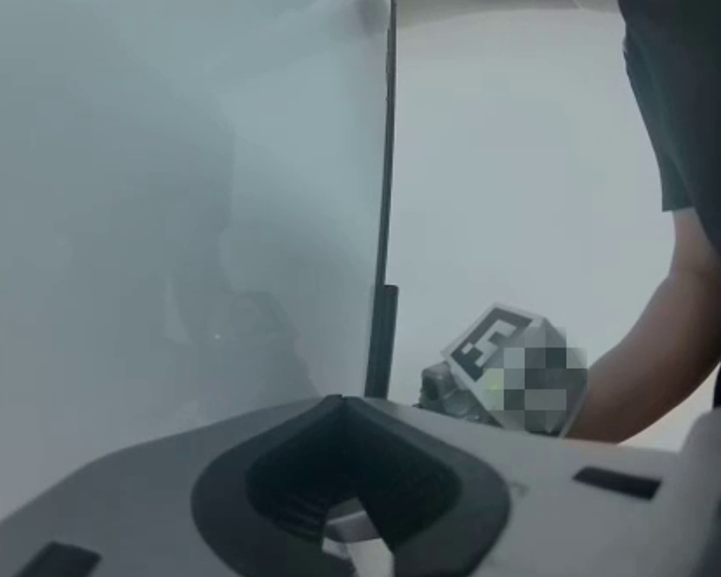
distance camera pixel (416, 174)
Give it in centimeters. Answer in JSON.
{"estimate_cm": 89.8}
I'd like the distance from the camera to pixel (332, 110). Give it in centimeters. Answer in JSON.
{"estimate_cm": 18.8}
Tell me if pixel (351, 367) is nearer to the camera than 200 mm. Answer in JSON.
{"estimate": false}
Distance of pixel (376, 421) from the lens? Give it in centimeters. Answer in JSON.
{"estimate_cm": 8.8}
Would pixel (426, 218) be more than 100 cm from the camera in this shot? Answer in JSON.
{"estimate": false}
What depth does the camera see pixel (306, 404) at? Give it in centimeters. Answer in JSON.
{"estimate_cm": 10.0}
